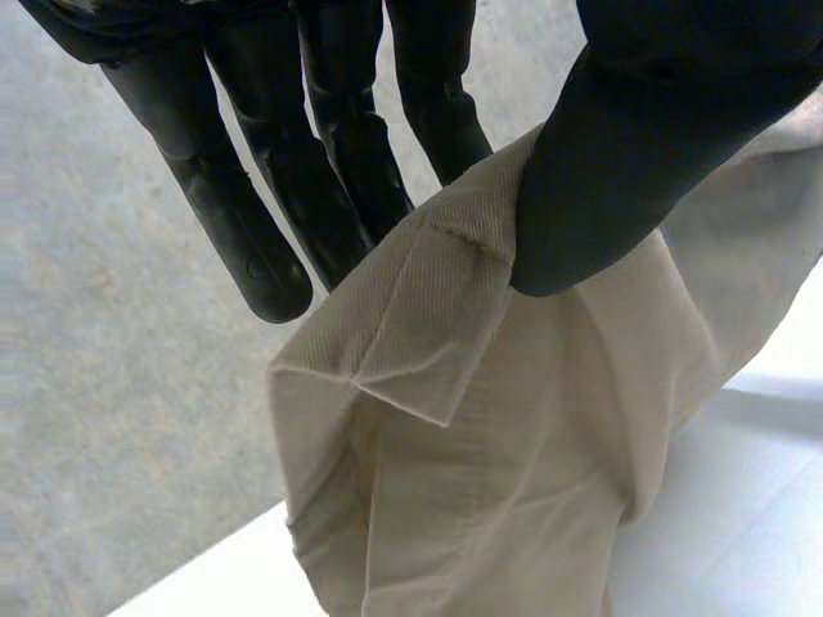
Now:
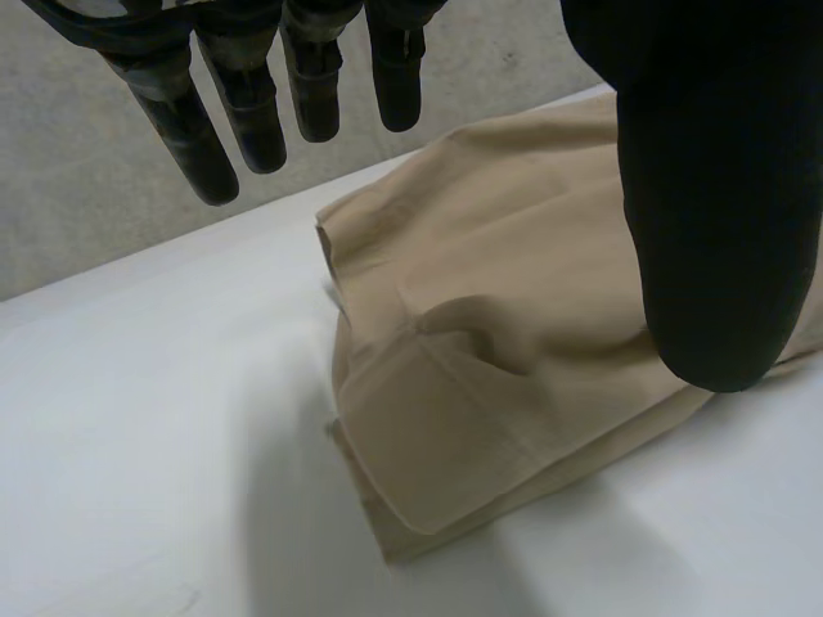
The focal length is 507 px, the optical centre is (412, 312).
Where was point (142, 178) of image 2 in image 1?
[184, 501]
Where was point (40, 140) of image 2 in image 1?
[102, 492]
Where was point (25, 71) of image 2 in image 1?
[94, 442]
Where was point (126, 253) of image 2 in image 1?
[171, 570]
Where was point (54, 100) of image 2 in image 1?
[115, 458]
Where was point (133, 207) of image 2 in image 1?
[177, 528]
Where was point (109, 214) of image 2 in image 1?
[157, 539]
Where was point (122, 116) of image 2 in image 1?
[168, 456]
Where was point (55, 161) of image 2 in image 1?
[113, 506]
